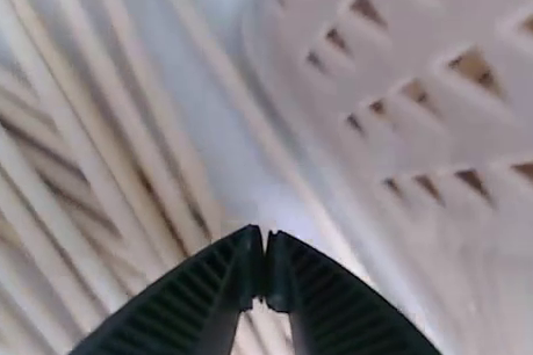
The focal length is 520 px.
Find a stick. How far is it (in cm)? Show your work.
Pixel: (58, 86)
Edge pixels: (33, 84), (68, 63)
Apparent size = √((68 - 33)² + (84 - 63)²) = 41 px
True size ≈ 1.1 cm
Distance = focal length × true size / apparent size = 520 × 1.1 / 41 = 14.0 cm
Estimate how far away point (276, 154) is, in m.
0.149
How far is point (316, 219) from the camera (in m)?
0.151
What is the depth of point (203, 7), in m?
0.147
